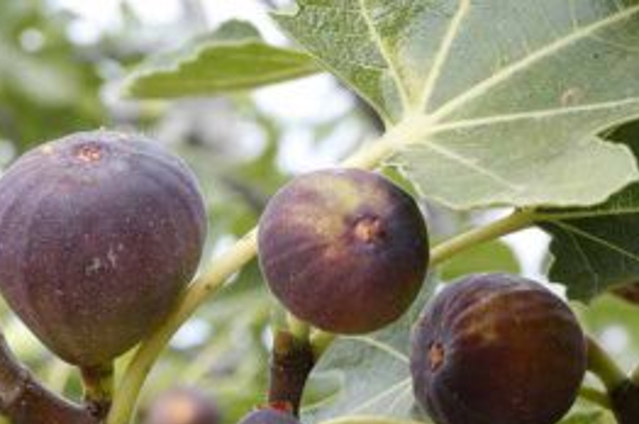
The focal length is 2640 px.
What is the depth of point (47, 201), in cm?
55.3
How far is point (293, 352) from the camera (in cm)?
58.5
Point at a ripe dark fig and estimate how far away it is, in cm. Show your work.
Pixel: (93, 242)
Endpoints: (52, 349), (137, 137)
Size in pixels = √((137 − 52)² + (349 − 137)²) = 228 px
Actual size ≈ 4.8 cm
Depth = focal length × actual size ÷ size in pixels = 2640 × 4.8 ÷ 228 = 55.6 cm
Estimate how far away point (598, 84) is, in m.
0.56
